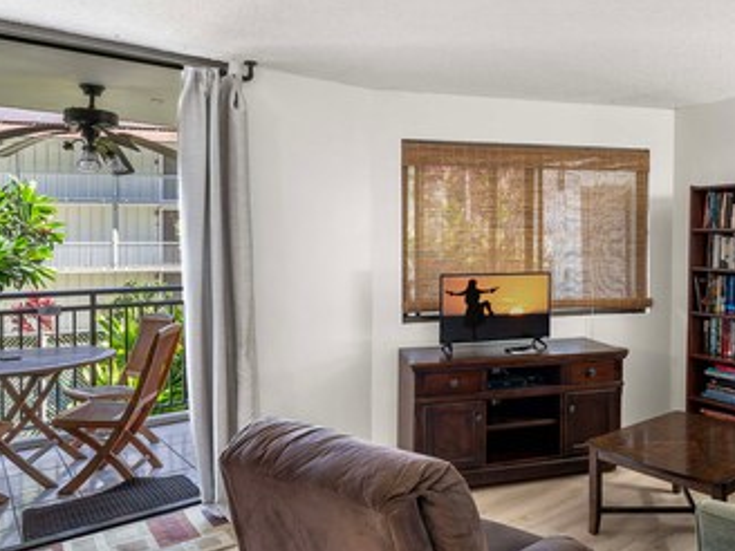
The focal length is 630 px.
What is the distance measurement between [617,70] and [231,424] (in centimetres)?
272

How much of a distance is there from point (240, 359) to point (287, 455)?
73.0 inches

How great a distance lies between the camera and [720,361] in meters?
3.55

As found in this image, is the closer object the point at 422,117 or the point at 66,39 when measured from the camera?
the point at 66,39

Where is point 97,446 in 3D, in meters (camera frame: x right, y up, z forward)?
(-1.38, -0.91, 3.74)

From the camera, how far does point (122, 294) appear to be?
191 inches

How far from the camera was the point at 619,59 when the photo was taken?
9.80 feet

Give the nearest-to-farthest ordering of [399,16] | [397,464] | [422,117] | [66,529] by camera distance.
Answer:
[397,464] → [399,16] → [66,529] → [422,117]

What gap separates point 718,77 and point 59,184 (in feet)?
24.4

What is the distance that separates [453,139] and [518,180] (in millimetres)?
491

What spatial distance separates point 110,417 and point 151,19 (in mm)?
2030

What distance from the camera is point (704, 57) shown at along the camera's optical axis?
2.88 m

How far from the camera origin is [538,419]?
3551mm

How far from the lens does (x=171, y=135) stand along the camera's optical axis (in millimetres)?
6376

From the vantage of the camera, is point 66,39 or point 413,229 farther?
point 413,229

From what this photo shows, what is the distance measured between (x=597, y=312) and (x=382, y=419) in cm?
157

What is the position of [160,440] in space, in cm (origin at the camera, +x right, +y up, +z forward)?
(-129, -107, 449)

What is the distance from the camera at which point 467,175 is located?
12.8ft

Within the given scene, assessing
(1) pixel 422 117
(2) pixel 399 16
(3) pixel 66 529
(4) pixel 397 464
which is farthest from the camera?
(1) pixel 422 117

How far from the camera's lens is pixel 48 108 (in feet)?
15.7

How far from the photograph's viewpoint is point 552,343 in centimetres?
386

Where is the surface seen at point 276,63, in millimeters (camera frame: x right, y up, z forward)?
(-440, 1106, 3406)

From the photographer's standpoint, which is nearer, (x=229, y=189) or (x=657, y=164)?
(x=229, y=189)
